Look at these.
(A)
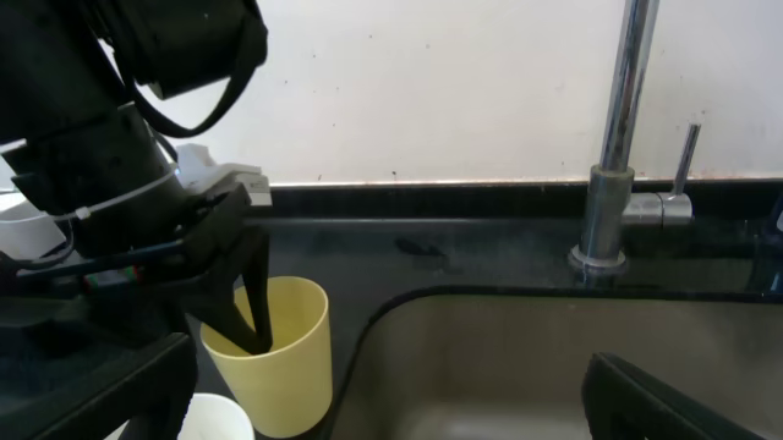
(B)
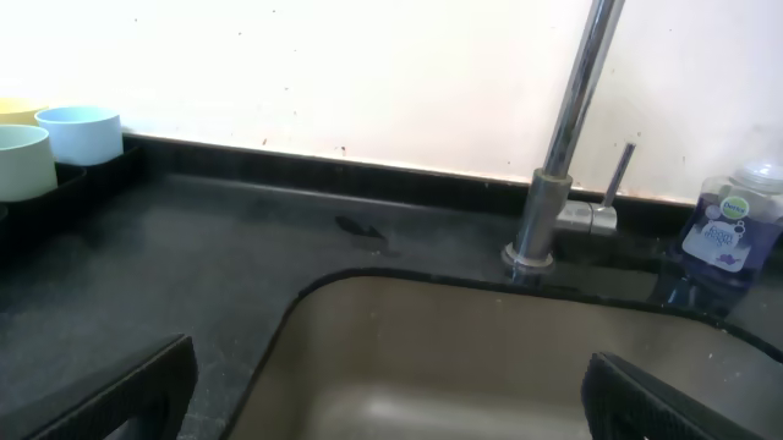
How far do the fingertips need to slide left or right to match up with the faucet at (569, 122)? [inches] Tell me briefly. Around 5.9 inches to the right.
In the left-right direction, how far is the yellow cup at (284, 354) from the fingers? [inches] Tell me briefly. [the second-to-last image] Maybe 2.3 inches to the left.
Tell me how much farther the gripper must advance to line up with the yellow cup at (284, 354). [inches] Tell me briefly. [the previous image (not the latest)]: 3.4 inches more.
